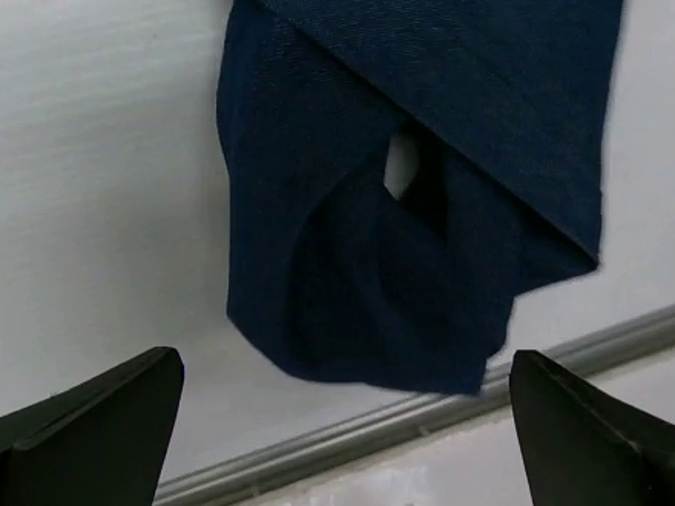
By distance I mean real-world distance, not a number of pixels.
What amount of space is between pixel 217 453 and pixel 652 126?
243mm

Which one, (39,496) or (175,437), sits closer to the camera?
(39,496)

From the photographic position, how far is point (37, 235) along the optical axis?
211 millimetres

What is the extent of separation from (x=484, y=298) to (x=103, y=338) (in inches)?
5.77

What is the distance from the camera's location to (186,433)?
0.882 feet

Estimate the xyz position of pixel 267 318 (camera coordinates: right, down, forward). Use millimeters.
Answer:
(-24, 23, 210)

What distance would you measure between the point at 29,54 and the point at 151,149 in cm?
4.3

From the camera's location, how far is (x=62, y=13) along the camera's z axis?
0.599ft

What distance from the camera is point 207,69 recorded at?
0.200m

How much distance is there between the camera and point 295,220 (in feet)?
0.650

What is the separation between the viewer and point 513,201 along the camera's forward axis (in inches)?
8.33

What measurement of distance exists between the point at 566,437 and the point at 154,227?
6.44 inches

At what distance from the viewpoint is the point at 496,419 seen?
313mm

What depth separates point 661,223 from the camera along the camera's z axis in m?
0.283

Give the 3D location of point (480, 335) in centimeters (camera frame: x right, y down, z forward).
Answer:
(5.3, 3.0, 21.7)

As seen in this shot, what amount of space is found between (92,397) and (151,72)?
0.121m

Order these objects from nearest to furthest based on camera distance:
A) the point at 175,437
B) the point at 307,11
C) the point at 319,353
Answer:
the point at 307,11, the point at 319,353, the point at 175,437

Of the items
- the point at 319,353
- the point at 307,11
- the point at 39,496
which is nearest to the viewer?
the point at 39,496

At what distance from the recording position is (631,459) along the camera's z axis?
78 millimetres

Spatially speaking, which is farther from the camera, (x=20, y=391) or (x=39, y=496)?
(x=20, y=391)

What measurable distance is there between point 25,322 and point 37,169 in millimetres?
60

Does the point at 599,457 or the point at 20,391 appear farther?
the point at 20,391

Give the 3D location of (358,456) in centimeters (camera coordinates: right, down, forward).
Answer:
(1.1, 10.5, 30.5)
